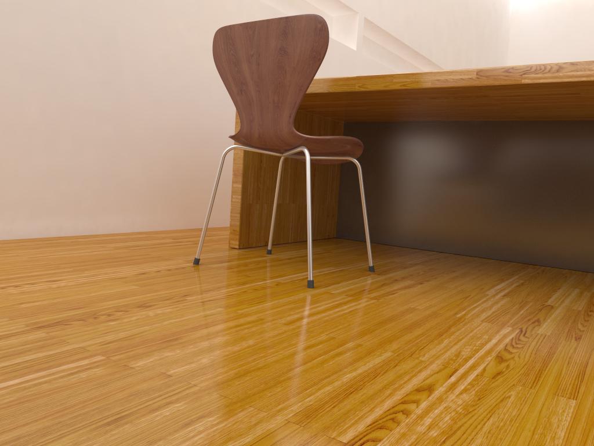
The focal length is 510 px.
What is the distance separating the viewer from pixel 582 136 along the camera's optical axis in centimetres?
190

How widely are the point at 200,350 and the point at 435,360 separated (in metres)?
0.37

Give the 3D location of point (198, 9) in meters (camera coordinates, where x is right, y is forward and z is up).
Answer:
(-0.46, 2.39, 0.99)

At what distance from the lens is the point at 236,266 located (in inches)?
61.3

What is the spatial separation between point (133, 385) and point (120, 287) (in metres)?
0.57

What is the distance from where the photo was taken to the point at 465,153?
214 centimetres

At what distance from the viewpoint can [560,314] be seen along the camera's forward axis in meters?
1.20

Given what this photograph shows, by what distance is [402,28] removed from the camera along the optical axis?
427cm

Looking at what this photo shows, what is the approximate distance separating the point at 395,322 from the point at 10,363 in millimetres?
681

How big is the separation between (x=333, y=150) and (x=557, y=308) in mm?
710

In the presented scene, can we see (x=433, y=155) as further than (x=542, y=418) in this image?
Yes

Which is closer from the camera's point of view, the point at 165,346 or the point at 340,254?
the point at 165,346

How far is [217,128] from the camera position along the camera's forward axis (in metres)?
2.58

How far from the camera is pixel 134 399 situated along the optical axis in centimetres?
62

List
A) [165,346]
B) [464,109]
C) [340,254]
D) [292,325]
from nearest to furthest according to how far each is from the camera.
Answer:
[165,346]
[292,325]
[464,109]
[340,254]

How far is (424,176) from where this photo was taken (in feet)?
7.36

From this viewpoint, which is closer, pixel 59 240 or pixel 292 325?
pixel 292 325

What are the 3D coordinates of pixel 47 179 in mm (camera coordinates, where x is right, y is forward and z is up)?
(-910, 1875, 158)

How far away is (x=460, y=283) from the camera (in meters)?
1.52

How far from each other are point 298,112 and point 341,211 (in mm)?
569

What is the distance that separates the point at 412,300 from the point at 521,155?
108 cm

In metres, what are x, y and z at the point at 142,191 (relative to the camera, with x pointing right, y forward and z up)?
(-0.67, 2.24, 0.14)

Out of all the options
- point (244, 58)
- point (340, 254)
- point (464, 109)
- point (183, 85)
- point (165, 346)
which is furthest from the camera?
point (183, 85)
